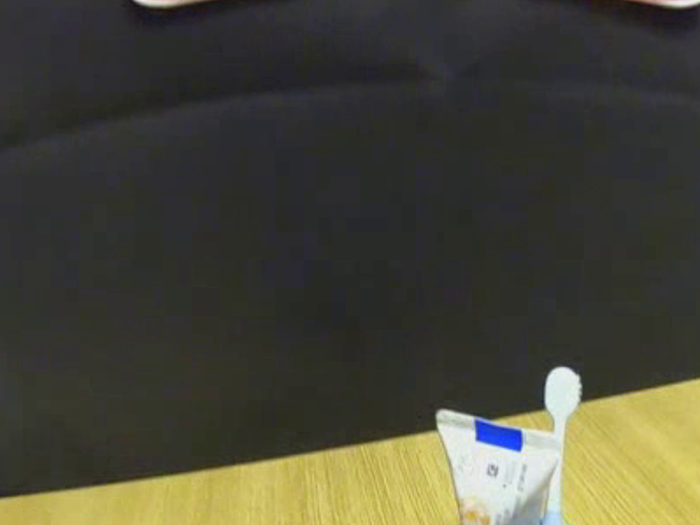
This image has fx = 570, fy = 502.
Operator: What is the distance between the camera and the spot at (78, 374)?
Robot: It's roughly 13.1 inches from the lens.
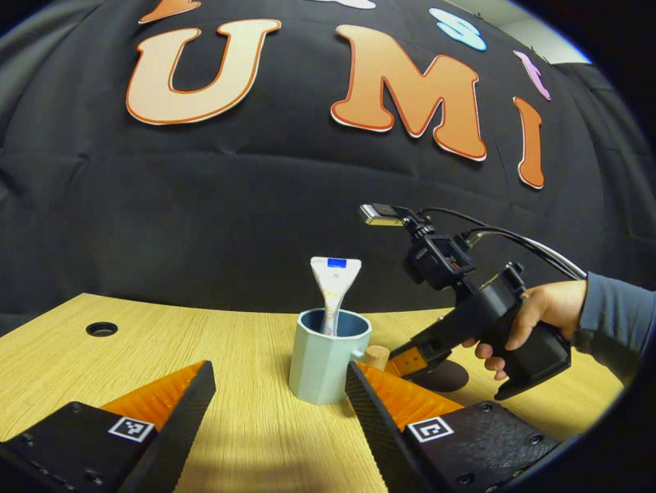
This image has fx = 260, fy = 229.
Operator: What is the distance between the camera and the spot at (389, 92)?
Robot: It's roughly 16.6 inches from the lens.
